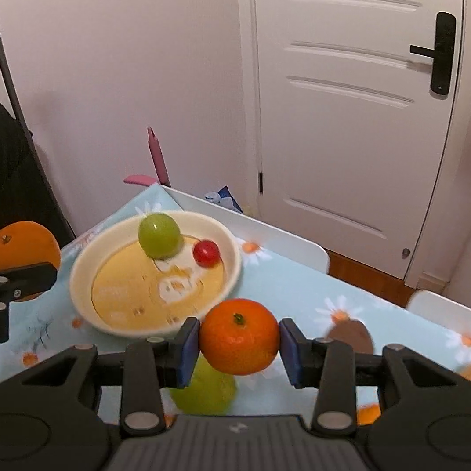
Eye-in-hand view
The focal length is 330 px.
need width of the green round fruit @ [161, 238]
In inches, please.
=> It measures about 2.0 in.
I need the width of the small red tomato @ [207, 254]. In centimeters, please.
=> I'd say 3.1 cm.
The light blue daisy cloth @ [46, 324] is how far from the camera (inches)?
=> Somewhere near 13.2 in.
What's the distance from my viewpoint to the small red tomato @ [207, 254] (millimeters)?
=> Close to 375 mm.
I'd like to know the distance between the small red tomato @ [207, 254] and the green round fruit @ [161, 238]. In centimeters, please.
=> They're about 5.8 cm apart.
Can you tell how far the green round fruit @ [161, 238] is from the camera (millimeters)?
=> I'd say 378 mm.
